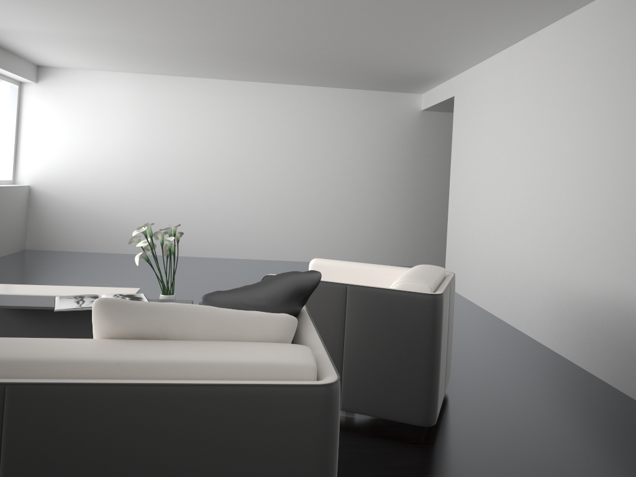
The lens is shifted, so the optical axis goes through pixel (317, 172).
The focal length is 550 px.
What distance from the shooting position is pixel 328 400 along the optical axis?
1317 millimetres

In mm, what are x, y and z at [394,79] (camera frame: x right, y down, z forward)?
(980, -1189, 6984)

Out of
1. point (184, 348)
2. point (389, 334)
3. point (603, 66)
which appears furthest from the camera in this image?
point (603, 66)

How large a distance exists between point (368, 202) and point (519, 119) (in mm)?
3352

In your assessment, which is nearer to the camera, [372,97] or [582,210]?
[582,210]

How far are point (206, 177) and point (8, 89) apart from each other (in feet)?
9.53

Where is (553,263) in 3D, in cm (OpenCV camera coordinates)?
(177, 68, 410)

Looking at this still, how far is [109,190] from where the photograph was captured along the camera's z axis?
7521 mm

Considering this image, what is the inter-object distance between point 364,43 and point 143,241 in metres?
2.81

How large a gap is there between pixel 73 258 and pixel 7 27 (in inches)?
115

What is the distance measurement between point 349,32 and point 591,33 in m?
1.99

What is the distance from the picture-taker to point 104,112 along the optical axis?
296 inches

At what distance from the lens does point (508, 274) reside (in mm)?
4830

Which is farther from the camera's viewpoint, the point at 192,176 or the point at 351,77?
the point at 192,176

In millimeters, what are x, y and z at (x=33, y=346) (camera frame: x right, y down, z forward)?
(-692, 424, 1332)

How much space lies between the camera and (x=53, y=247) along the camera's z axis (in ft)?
24.4

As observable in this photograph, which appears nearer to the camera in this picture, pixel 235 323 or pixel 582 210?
pixel 235 323

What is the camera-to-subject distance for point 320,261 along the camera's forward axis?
11.3 ft

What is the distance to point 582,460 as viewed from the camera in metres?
2.38

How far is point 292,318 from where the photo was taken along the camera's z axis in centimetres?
154

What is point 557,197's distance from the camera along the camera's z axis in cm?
410

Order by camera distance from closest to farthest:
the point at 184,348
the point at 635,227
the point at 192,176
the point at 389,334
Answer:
the point at 184,348, the point at 389,334, the point at 635,227, the point at 192,176

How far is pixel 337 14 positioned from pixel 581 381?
313 centimetres
